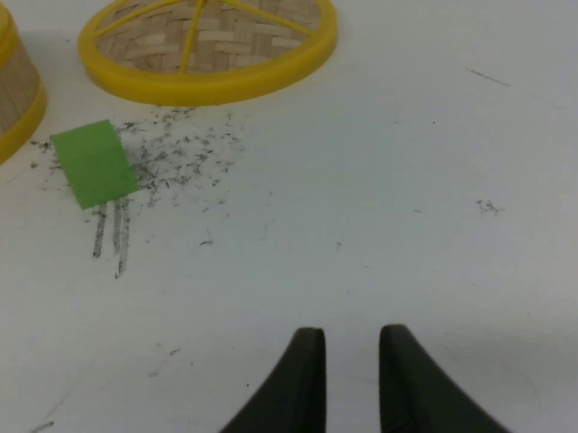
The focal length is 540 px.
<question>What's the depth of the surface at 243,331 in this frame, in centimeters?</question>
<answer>24.9 centimeters.</answer>
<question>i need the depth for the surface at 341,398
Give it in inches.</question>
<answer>8.7 inches.</answer>
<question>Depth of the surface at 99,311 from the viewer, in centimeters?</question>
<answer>26.4 centimeters.</answer>
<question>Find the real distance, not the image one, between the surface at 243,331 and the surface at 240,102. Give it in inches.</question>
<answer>7.7 inches.</answer>
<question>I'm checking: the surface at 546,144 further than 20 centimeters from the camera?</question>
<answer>Yes.</answer>
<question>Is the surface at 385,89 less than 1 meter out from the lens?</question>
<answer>Yes.</answer>
